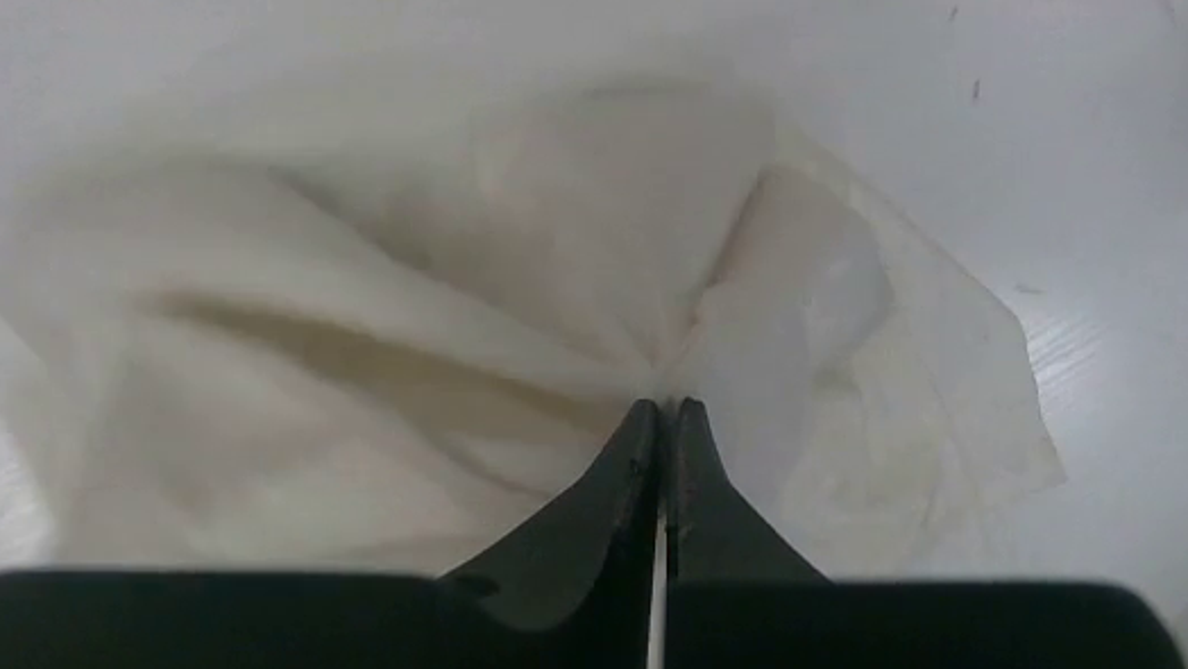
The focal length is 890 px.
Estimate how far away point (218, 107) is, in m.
0.320
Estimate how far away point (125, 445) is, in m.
0.315
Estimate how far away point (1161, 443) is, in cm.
45.1
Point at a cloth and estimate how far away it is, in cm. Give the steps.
Position in the image: (411, 309)
Opposite edges: (10, 326), (1019, 326)
Size in the image = 1019 - 10 = 1009 px
Actual size ≈ 40.6 cm
Distance = focal length · actual size / size in the image = 890 · 40.6 / 1009 = 35.8 cm
